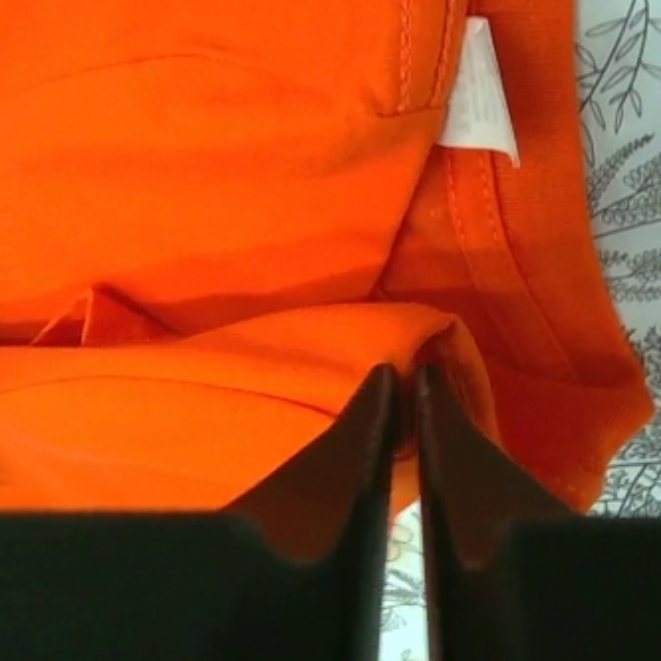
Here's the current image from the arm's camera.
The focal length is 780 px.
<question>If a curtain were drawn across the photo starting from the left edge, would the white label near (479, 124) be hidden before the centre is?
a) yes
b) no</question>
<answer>b) no</answer>
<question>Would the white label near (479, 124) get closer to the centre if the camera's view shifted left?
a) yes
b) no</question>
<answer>b) no</answer>
